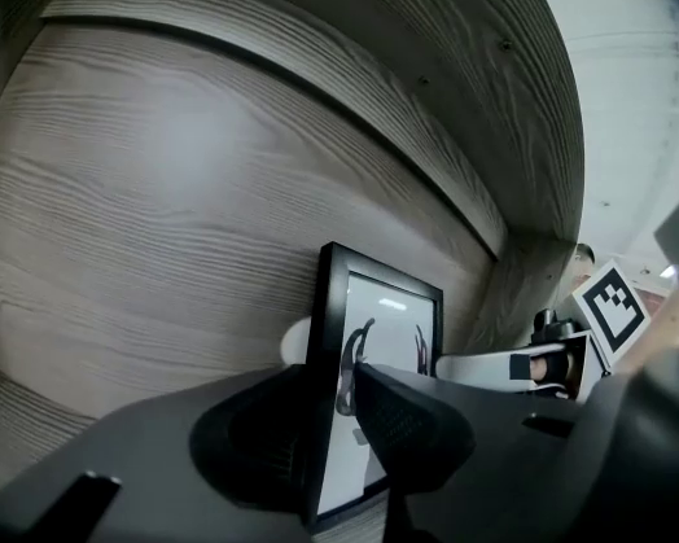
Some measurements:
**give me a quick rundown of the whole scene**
Two dark gripper fingers are at a black-framed picture standing inside a grey-beige wooden cabinet or shelf. A rounded white object is partly hidden behind the frame. Off to the right there's a white and black device with a black-and-white square marker, and part of a person in the background.

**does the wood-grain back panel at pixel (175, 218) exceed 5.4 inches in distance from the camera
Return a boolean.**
False

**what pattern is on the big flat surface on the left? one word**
Woodgrain

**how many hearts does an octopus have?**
Three hearts

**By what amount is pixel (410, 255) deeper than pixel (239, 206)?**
3.1 inches

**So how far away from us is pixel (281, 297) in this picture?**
5.0 inches

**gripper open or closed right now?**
It looks closed around the edge of the black frame, with a finger on each side.

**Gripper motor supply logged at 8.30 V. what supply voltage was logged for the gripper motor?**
The gripper motor supply was logged at 8.30 V.

